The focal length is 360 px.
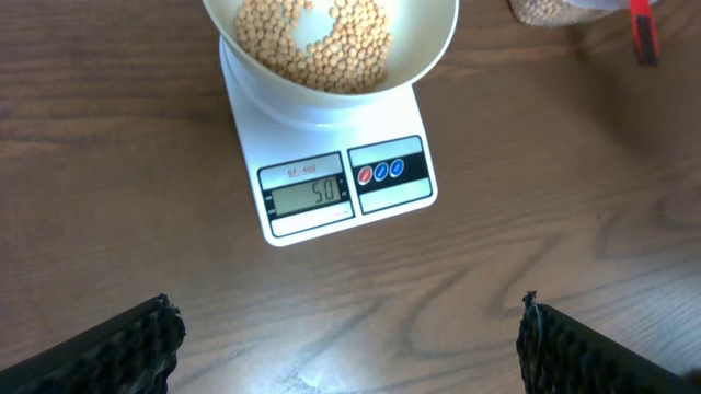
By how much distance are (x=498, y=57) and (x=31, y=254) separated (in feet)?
1.426

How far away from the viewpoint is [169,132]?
0.900 feet

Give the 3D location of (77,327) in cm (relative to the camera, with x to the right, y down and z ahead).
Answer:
(-19.0, 9.0, 24.2)

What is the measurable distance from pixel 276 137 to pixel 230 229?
80 mm

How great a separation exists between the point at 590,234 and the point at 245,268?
34.3cm

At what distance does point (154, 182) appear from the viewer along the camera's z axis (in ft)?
0.876

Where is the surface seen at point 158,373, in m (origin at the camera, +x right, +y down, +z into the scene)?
(-0.048, 0.043, 0.087)

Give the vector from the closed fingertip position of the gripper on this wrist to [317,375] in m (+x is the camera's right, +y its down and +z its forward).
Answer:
(-0.028, 0.107, 0.184)

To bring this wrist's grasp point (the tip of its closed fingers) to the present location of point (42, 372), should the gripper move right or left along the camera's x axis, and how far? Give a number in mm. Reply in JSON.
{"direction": "left", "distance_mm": 49}

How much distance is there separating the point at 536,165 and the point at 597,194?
8.1 centimetres

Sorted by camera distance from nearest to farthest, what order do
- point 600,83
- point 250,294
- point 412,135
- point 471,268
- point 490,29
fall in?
1. point 250,294
2. point 412,135
3. point 471,268
4. point 490,29
5. point 600,83

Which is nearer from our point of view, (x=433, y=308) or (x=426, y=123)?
(x=433, y=308)

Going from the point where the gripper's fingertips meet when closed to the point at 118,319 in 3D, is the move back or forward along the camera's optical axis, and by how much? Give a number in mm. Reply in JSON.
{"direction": "back", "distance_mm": 19}

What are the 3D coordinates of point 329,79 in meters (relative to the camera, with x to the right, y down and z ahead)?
(-0.018, -0.088, 0.265)

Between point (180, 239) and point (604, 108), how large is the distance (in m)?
0.451

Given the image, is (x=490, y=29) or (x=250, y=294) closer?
(x=250, y=294)

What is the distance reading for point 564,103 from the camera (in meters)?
0.382

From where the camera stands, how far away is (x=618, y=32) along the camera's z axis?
0.420m

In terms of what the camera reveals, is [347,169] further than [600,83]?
No

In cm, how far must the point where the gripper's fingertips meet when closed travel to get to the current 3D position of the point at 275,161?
19.6

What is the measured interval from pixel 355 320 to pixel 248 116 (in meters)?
0.183

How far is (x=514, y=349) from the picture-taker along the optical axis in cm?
32.7

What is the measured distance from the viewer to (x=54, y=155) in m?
0.252

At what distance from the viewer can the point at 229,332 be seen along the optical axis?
26.7 cm

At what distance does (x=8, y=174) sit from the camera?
0.799 feet

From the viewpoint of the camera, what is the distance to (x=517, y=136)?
0.359m

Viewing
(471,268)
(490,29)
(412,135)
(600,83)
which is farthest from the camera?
(600,83)
